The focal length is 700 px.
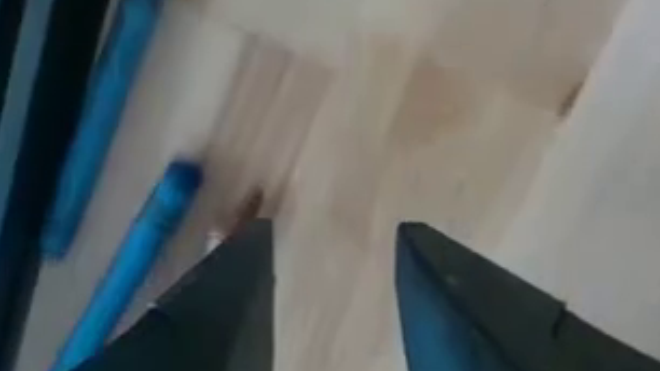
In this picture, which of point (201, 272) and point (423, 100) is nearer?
point (201, 272)

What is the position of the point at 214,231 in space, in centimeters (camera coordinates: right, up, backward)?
(-2.5, -1.0, -15.2)

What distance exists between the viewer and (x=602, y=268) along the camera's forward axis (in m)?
0.132

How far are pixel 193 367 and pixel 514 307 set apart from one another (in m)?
0.036

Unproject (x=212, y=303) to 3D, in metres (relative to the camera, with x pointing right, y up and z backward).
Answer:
(-0.013, -0.013, -0.076)

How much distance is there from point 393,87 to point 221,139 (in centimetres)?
3.8

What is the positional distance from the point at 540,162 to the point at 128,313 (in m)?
0.099

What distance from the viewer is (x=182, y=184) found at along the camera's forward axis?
14.9 cm

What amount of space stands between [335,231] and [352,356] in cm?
2.8

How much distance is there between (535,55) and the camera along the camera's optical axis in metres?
0.124

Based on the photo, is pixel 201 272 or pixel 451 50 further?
pixel 451 50

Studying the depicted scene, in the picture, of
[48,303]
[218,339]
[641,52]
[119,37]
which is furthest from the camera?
[48,303]

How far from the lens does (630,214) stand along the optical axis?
5.01 inches

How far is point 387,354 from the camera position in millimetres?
149

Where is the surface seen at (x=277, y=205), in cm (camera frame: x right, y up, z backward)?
(-1.1, -0.4, -14.6)

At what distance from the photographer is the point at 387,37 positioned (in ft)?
0.425

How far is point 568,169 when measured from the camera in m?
0.128

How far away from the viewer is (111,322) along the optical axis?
16.7 cm

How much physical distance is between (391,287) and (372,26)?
2.06 inches

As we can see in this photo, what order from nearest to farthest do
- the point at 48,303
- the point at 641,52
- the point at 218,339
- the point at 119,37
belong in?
1. the point at 218,339
2. the point at 641,52
3. the point at 119,37
4. the point at 48,303

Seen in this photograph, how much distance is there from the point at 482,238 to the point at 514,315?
6.0 centimetres

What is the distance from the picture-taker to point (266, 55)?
5.39 inches

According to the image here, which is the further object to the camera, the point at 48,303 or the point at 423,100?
the point at 48,303
